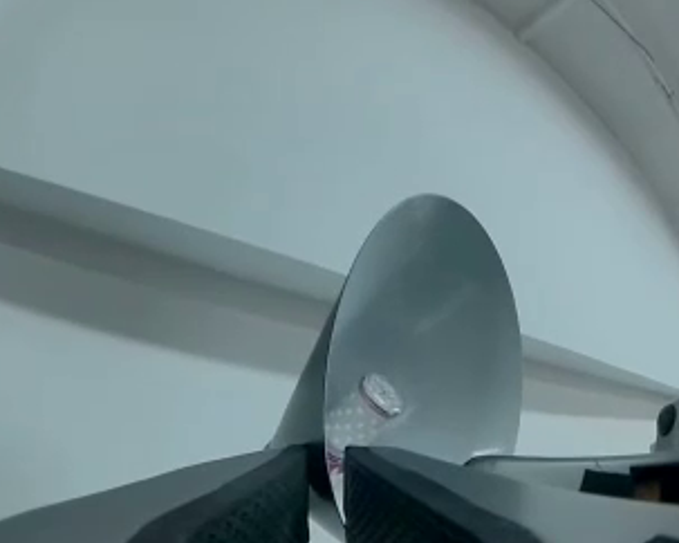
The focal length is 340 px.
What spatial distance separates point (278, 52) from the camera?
0.613 metres

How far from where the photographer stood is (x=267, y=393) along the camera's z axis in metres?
0.575

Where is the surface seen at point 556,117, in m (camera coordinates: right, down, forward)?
(0.990, -0.701, 1.332)

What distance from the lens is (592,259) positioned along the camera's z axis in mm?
1044

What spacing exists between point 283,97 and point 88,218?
39.6 centimetres

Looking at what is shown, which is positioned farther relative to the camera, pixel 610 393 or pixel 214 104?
pixel 610 393

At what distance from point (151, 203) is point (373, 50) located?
0.678 m

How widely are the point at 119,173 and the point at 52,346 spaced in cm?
29.7

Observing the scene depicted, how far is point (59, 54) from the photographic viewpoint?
1.299 ft

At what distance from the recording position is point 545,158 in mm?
1082

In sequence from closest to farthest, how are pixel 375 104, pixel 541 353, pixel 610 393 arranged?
1. pixel 375 104
2. pixel 541 353
3. pixel 610 393

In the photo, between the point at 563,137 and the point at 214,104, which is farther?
the point at 563,137

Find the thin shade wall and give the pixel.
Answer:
(435, 328)

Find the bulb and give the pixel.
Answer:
(377, 396)

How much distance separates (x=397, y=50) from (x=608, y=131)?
6.684 ft

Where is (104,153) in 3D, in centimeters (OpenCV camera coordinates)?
(-32.5, -16.7, 39.8)

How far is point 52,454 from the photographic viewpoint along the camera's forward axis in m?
0.378

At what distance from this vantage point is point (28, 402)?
0.383m

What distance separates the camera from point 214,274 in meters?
0.592
